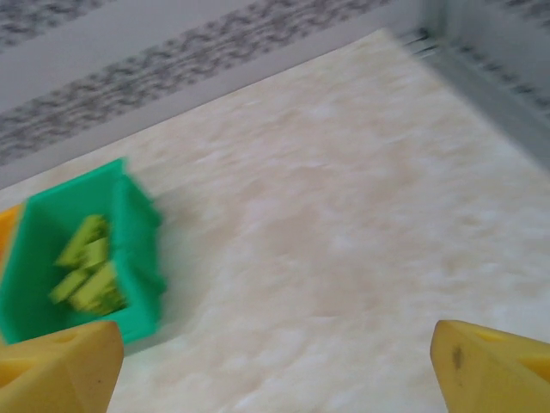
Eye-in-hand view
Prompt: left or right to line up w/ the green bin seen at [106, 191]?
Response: left

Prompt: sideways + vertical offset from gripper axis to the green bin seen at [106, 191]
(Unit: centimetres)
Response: left by 18.6, down by 7.0

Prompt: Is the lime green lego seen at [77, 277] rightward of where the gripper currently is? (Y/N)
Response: N

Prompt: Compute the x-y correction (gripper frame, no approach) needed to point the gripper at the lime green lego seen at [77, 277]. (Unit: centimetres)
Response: left by 19.5, down by 13.2

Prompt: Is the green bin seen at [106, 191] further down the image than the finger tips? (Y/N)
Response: N

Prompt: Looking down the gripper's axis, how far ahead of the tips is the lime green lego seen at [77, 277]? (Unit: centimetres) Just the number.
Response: 20.2

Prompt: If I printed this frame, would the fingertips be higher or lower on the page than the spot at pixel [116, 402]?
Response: higher

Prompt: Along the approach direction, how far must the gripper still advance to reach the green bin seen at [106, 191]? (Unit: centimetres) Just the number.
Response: 27.4

